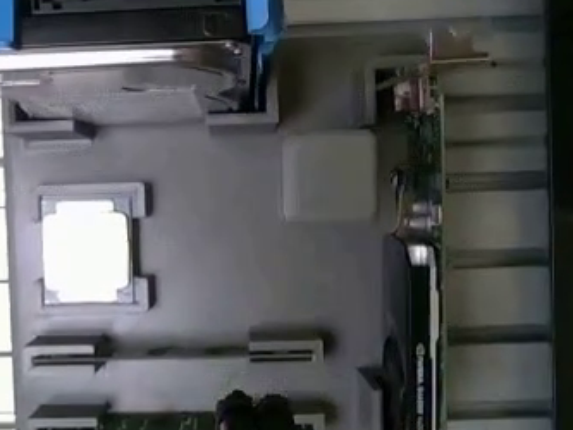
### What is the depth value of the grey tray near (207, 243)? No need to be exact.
About 34 cm from the camera.

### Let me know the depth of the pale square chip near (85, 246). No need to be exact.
Roughly 32 cm.

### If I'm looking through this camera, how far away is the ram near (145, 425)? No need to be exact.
Close to 33 cm.

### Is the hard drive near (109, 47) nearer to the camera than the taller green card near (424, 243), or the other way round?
The hard drive sits closer.

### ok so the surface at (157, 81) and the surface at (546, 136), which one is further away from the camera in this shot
I'd go with the surface at (546, 136).

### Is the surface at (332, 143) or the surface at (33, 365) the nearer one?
It's the surface at (332, 143).

